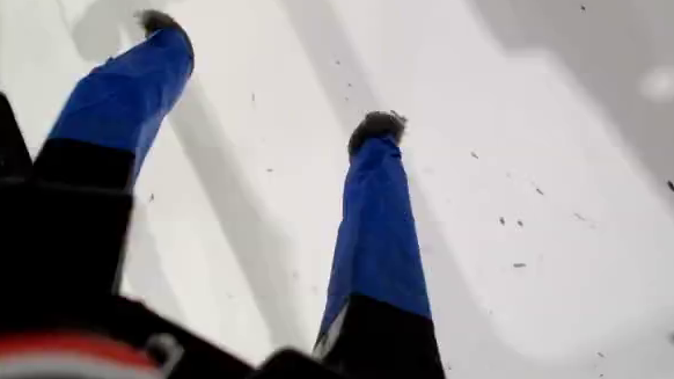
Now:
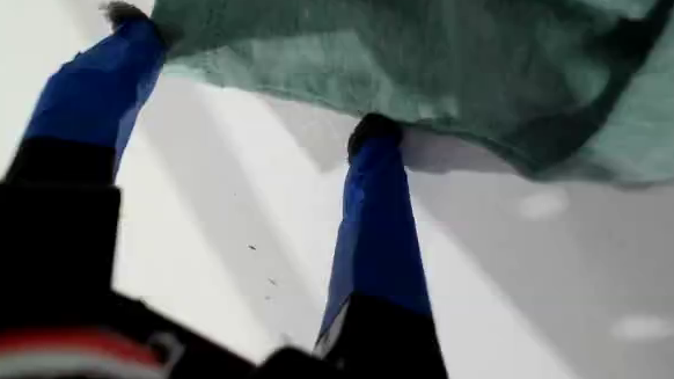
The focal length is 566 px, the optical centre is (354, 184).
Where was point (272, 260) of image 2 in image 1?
[360, 79]
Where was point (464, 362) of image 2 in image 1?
[496, 126]
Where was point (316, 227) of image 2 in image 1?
[392, 35]
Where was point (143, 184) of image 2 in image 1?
[274, 42]
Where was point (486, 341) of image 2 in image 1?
[510, 97]
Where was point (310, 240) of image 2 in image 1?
[388, 49]
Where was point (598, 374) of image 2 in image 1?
[588, 98]
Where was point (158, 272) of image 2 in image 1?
[276, 127]
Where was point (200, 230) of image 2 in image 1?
[311, 70]
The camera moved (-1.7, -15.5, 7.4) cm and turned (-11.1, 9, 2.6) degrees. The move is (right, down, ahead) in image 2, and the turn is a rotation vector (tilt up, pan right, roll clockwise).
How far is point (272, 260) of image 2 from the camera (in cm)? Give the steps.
Same point in image 1: (360, 79)
Lens distortion: small
With the camera's turn undone = (360, 79) rotated by (11.1, -9, -2.6) degrees = (260, -40)
Disparity in y = -40 - 260 = -300 px
Pixels from centre = -40 - 184 = -224 px
Depth = (focal length * move down - pixels from centre * move ahead) / disparity = (566 * (-15.5) - (-224) * 7.4) / (-300) = (-8773 - (-1657.6)) / (-300) = -7115.4 / (-300) = 23.7 cm
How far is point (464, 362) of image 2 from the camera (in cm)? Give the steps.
Same point in image 1: (496, 126)
Lens distortion: small
With the camera's turn undone = (496, 126) rotated by (11.1, -9, -2.6) degrees = (403, 10)
Disparity in y = 10 - 362 = -352 px
Pixels from centre = 10 - 184 = -174 px
Depth = (focal length * move down - pixels from centre * move ahead) / disparity = (566 * (-15.5) - (-174) * 7.4) / (-352) = (-8773 - (-1287.6)) / (-352) = -7485.4 / (-352) = 21.3 cm
